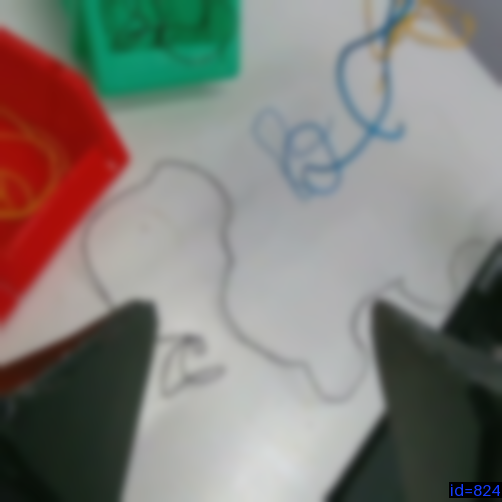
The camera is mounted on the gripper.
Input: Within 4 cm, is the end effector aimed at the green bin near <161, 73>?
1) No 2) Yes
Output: 1
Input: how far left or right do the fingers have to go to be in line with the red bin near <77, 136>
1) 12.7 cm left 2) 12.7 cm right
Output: 1
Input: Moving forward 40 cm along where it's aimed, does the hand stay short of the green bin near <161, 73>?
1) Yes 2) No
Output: 2
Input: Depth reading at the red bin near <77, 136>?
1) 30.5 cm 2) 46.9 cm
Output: 1
